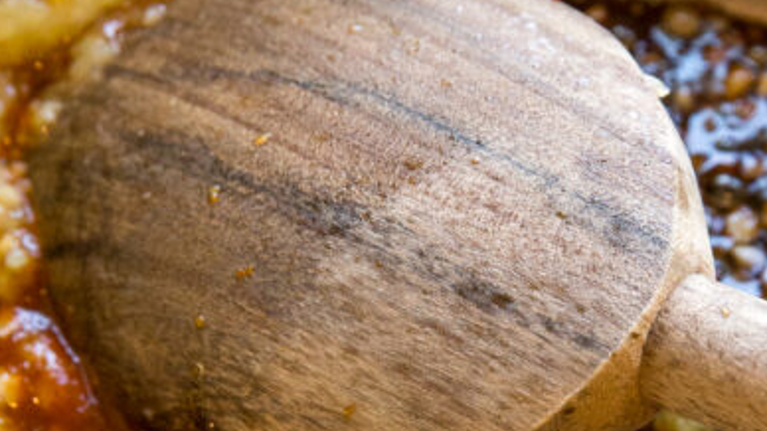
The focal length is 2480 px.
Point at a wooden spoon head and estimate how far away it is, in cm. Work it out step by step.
Location: (370, 228)
Edge pixels: (30, 172), (704, 263)
Size in pixels = √((704 − 30)² + (263 − 172)²) = 680 px
True size ≈ 6.5 cm
Distance = focal length × true size / size in pixels = 2480 × 6.5 / 680 = 23.7 cm
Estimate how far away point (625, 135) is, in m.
0.23
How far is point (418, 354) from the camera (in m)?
0.23
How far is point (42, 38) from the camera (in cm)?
26.1
